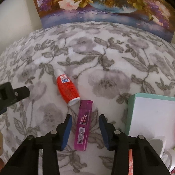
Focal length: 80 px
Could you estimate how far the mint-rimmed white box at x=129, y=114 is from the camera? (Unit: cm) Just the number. 10.5
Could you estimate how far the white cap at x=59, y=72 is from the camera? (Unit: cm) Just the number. 14.5
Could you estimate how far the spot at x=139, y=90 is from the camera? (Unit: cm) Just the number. 13.0
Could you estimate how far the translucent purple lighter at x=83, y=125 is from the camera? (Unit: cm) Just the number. 11.1
